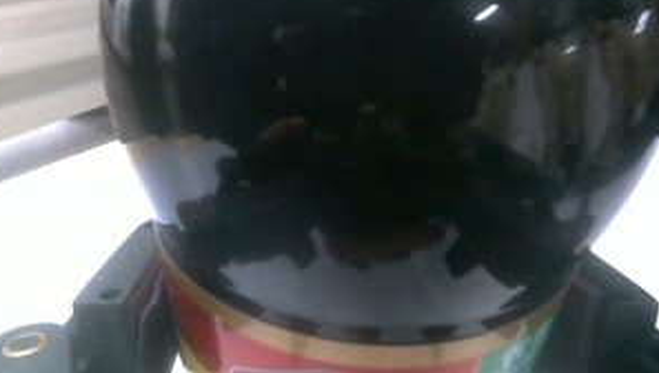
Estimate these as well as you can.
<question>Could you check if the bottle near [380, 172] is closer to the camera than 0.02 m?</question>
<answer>No.</answer>
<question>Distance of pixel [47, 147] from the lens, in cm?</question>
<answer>149.6 cm.</answer>
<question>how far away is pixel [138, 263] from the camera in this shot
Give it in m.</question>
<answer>0.081 m.</answer>
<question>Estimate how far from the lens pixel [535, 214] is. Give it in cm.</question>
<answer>5.1 cm.</answer>
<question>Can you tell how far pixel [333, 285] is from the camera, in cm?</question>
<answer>5.3 cm.</answer>
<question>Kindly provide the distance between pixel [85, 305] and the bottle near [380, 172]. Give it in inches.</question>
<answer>2.0 in.</answer>
